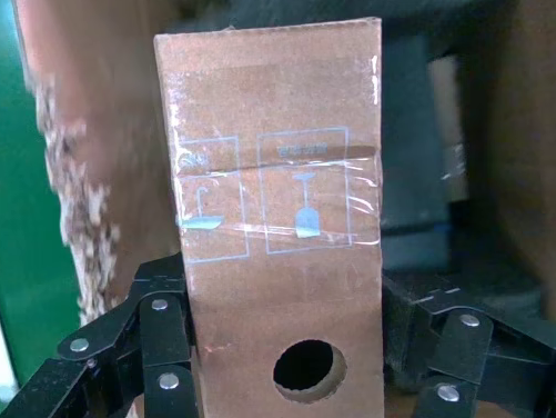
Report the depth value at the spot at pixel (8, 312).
About 58.4 centimeters from the camera.
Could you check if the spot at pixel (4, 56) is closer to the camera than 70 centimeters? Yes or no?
yes
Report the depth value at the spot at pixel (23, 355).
Maybe 59.4 centimeters.
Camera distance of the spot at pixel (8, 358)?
Close to 59.7 centimeters.
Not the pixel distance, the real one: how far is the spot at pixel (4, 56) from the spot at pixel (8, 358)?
Estimated: 38.1 centimeters.
